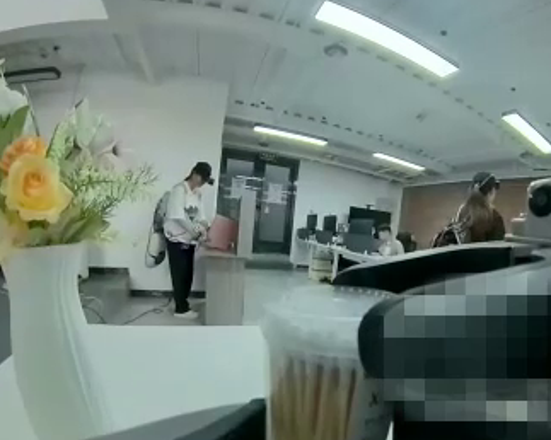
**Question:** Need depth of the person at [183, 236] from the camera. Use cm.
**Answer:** 264 centimeters

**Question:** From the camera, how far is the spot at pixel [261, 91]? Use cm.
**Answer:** 367 centimeters

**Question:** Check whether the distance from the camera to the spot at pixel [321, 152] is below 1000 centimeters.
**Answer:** yes

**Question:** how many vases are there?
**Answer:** Just one

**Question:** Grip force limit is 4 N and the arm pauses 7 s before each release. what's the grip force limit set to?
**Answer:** The grip force limit is 4 N.

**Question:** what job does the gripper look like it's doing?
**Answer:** Handling a tub of thin sticks

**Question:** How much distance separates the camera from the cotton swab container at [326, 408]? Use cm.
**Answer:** 6 centimeters

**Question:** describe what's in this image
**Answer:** A wrist or gripper camera view of an office, with a white vase of flowers and a clear tub of thin sticks up close, and people and desks in the background.

